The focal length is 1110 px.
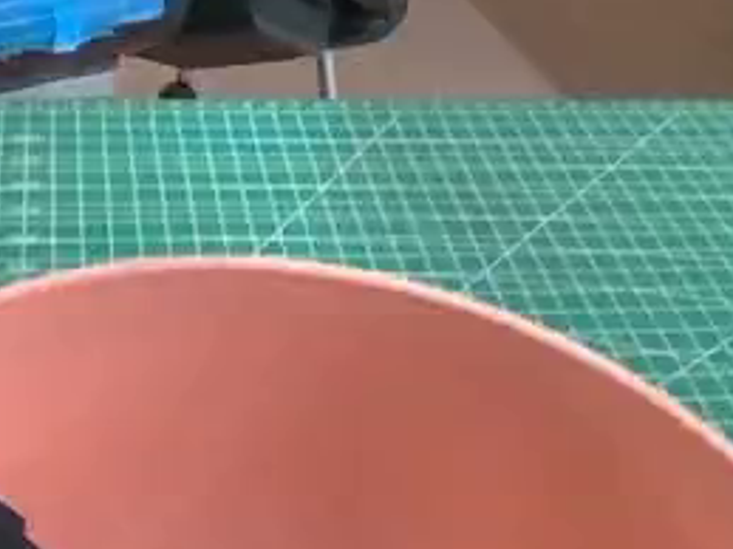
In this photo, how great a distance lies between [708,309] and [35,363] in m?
0.256

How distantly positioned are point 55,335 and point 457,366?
0.084m

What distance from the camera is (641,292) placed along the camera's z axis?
39.7 cm

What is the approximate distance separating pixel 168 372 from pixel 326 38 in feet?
0.341

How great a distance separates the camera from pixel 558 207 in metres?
0.424

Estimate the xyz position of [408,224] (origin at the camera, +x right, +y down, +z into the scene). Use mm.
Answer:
(14, -18, 402)

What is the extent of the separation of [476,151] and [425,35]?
5.070 ft

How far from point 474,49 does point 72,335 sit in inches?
70.05

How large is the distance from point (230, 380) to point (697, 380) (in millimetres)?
186

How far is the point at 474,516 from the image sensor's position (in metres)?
0.247

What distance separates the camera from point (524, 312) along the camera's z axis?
37.9cm

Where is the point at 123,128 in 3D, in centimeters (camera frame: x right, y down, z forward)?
(-9.4, -5.6, 41.8)

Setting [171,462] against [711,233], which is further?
[711,233]

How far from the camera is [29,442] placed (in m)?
0.216

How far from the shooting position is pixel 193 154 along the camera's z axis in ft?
1.353

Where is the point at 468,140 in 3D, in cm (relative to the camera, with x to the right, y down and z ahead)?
(3.8, -5.3, 44.8)

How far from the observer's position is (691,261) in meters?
0.415

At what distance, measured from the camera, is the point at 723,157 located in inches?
18.52

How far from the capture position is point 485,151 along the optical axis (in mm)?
445
